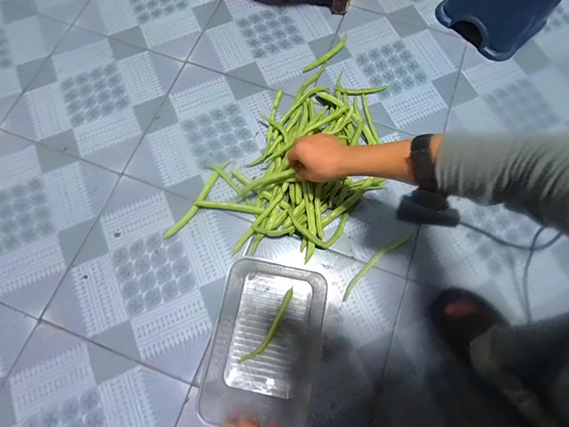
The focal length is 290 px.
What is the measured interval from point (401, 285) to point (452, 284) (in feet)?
0.318

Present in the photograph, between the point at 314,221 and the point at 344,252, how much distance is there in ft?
0.297

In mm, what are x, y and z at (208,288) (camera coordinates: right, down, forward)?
(-142, 141, 546)

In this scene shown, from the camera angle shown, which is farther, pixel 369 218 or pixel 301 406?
pixel 369 218

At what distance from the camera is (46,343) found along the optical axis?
0.519m

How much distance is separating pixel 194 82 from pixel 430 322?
69.7 centimetres

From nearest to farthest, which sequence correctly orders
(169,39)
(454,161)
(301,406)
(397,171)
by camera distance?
(454,161)
(397,171)
(301,406)
(169,39)

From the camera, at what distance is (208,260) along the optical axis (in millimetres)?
559

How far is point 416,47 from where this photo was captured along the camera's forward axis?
69.7cm

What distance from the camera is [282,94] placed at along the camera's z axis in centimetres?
64.1

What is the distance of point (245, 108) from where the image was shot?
647 millimetres

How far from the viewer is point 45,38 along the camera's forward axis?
694 millimetres

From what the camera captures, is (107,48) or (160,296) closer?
(160,296)

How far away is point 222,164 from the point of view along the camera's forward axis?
599mm

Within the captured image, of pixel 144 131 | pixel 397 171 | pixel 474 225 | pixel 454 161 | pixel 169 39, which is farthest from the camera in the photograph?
pixel 169 39

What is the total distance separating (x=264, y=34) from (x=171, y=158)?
0.379m

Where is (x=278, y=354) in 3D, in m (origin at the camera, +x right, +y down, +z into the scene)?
(-0.011, 0.248, 0.515)

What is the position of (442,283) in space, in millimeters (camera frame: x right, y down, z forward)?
(297, 133, 552)

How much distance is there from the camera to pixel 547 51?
711 mm

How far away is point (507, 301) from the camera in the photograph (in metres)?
0.540

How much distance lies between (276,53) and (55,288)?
67.4cm

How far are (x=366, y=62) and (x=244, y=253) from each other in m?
0.522

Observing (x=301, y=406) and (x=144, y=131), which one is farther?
(x=144, y=131)
